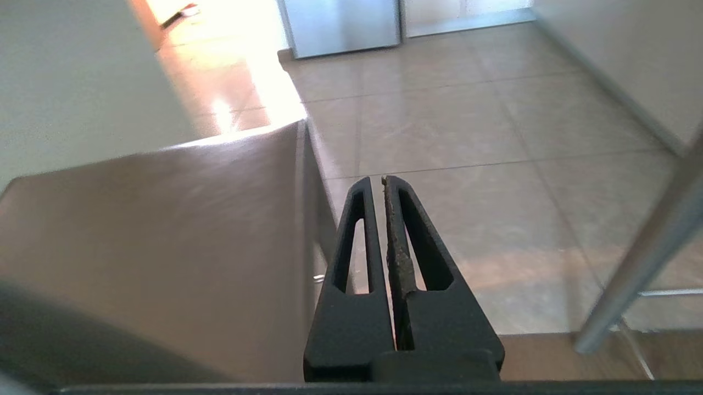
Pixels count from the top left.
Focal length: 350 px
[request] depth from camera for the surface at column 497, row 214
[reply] 1.03 meters
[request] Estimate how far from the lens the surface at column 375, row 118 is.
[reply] 1.49 meters
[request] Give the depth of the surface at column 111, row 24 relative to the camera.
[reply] 0.76 meters
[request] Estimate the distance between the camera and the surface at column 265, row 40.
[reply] 2.35 meters
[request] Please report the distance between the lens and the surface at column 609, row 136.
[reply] 1.20 meters
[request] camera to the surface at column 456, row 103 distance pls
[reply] 1.49 meters
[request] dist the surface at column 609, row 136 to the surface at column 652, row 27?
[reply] 0.35 meters
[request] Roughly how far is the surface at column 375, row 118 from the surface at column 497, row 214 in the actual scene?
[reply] 0.69 meters
